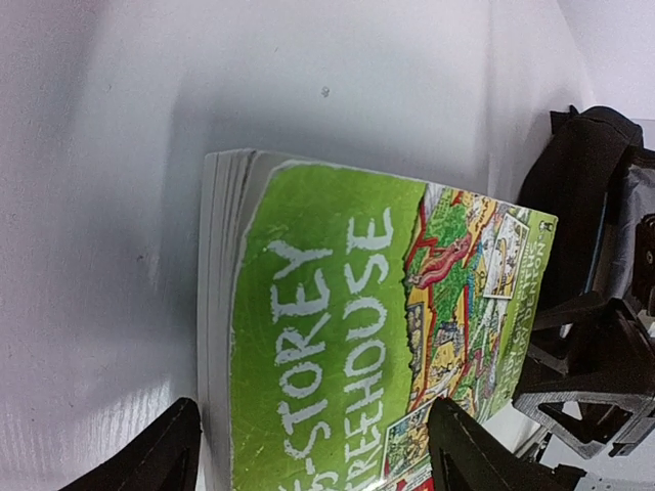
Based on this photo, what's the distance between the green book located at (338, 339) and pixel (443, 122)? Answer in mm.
Estimated: 142 mm.
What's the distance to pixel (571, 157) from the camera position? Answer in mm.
257 mm or so.
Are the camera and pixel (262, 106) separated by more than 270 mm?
no
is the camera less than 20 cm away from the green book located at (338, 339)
yes
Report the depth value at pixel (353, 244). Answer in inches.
Close to 3 in.
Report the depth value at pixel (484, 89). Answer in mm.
That's 206 mm.
